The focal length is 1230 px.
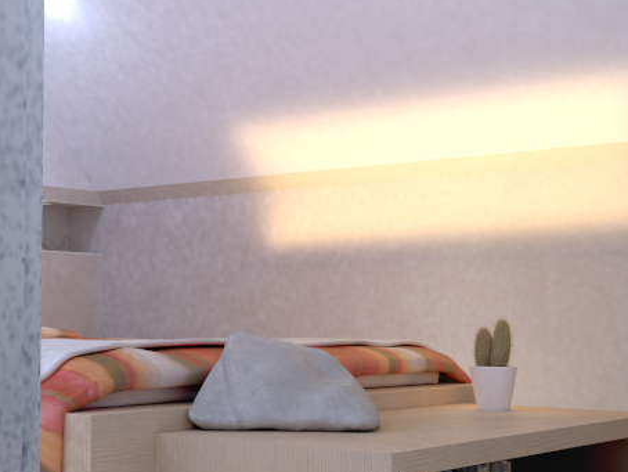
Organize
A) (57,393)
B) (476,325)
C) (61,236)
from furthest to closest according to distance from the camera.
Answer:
1. (61,236)
2. (476,325)
3. (57,393)

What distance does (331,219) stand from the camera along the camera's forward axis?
612cm

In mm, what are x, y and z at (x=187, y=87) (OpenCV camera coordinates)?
(-631, -739, 6091)

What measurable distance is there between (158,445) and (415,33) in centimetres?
289

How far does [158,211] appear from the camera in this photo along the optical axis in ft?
22.2

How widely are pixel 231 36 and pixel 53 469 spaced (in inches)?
132

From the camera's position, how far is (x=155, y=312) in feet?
22.1

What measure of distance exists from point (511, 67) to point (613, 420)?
213cm

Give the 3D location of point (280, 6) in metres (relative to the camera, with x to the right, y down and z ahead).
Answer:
(-0.15, -1.03, 5.50)

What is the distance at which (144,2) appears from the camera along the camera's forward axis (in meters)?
5.82

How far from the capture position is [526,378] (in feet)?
18.0

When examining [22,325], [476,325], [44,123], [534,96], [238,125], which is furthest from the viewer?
[44,123]

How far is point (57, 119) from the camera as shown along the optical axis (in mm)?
6688

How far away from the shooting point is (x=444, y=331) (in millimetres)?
5726

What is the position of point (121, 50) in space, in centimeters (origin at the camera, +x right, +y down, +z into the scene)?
(-97, -93, 611)

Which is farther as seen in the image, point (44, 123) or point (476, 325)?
point (44, 123)

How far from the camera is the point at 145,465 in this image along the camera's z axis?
2839 millimetres

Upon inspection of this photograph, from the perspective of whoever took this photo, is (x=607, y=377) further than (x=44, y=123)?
No

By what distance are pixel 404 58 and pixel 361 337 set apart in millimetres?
1389

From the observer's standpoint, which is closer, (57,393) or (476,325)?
(57,393)

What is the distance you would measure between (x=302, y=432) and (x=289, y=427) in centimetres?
3

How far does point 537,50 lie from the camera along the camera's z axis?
5.10 metres

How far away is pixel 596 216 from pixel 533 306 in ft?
1.57
